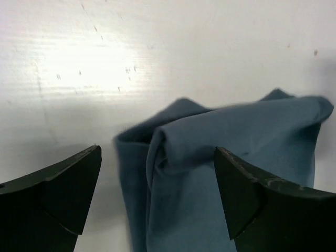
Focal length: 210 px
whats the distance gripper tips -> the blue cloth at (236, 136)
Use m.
0.083 m.

